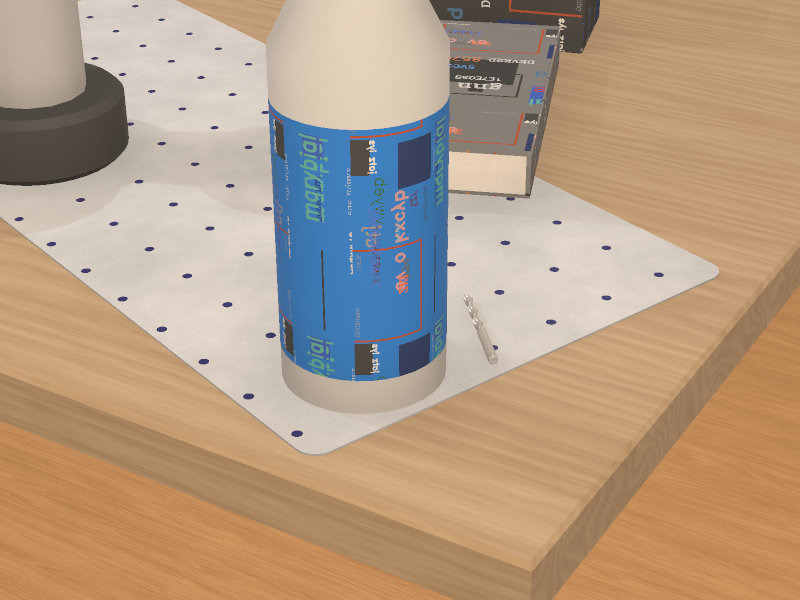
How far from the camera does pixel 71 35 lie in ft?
2.539

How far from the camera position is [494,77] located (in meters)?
0.839

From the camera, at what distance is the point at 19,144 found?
0.764m

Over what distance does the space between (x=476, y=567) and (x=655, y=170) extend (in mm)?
317

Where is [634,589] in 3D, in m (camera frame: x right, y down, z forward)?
(0.268, 0.331, 1.791)

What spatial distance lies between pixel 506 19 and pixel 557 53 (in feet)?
0.184

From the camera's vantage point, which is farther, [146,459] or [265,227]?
[265,227]

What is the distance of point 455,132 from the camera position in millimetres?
776

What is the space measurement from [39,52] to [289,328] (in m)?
0.247

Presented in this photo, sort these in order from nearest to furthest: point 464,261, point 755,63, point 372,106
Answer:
1. point 372,106
2. point 464,261
3. point 755,63

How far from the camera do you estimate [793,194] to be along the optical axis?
2.524 feet

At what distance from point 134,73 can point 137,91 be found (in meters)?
0.028

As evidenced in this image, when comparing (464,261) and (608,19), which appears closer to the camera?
(464,261)

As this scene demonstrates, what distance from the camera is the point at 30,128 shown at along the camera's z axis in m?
0.762

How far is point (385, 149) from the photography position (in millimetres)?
549

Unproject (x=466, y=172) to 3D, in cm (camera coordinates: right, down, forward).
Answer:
(3.2, -6.2, 76.5)

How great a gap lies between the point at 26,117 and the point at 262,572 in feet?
3.706

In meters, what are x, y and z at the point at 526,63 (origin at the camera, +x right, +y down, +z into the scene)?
(0.069, -0.129, 0.856)

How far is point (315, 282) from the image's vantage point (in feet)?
1.900

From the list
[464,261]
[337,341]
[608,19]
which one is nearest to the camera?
[337,341]

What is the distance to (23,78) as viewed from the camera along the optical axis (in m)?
0.767

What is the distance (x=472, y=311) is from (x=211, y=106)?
26.7cm
